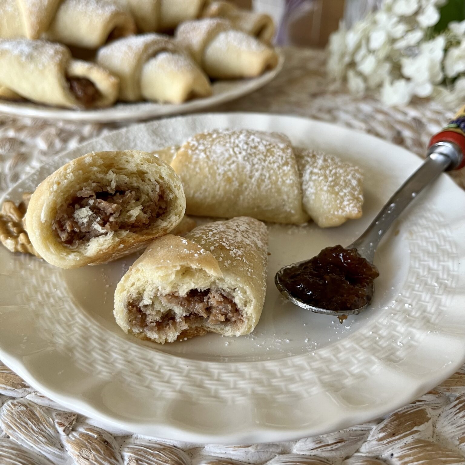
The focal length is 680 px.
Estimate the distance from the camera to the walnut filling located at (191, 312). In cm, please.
24.3 cm
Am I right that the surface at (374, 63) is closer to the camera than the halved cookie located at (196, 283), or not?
No
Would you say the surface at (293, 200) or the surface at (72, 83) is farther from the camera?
The surface at (72, 83)
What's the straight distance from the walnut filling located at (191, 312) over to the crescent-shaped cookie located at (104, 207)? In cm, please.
4.9 cm
